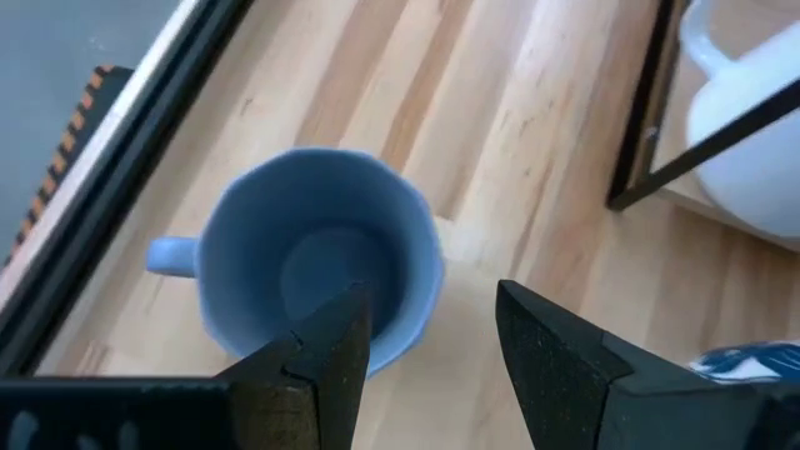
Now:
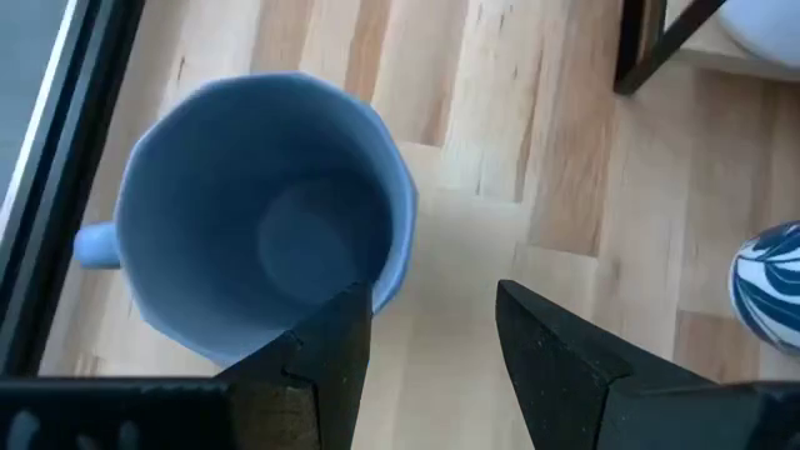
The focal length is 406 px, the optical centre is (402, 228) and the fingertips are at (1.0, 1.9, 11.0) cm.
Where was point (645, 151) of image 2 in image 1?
[624, 261]
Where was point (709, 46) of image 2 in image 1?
[685, 192]
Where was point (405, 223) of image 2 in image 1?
[432, 279]
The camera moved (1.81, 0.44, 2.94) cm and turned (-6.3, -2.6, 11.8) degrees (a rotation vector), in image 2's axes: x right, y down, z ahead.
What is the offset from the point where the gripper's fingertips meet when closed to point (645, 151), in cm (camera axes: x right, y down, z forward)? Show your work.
In image 1: (624, 261)
Lens distortion: small
Without the rotation = (624, 261) rotated by (6.3, 2.6, -11.8) degrees = (647, 167)
Shift in y = 167 - 151 = 16 px
Pixels from centre = 167 - 228 = -61 px
Depth = (focal length · move down - pixels from centre · move ahead) / shift = (406 · 0.44 - (-61) · 2.94) / 16 = (178.64 - (-179.34)) / 16 = 357.98 / 16 = 22.4 cm
Right of the camera ≈ 13.6 cm
Down from the camera ≈ -4.3 cm
From the fingertips = (right, down, depth) - fingertips = (13.6, -4.3, 22.4) - (1.0, 1.9, 11.0) = (12.6, -6.2, 11.4) cm
Between the fingers? no
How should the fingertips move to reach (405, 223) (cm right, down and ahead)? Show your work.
In image 1: (432, 279)
Lens distortion: small
Without the rotation = (432, 279) rotated by (6.3, 2.6, -11.8) degrees = (455, 225)
Shift in x = 455 - 405 = 50 px
Pixels from centre = 455 - 402 = 53 px
Depth = (focal length · move right - pixels from centre · move ahead) / shift = (406 · 1.81 - 53 · 2.94) / 50 = (734.86 - 155.82) / 50 = 579.04 / 50 = 11.6 cm
Right of the camera = (x - centre x) · depth / focal length = (405 - 402) · 11.6 / 406 = 0.1 cm
Down from the camera = (y - centre y) · depth / focal length = (223 - 228) · 11.6 / 406 = -0.1 cm
From the fingertips = (right, down, depth) - fingertips = (0.1, -0.1, 11.6) - (1.0, 1.9, 11.0) = (-0.9, -2.0, 0.6) cm
Between the fingers? maybe
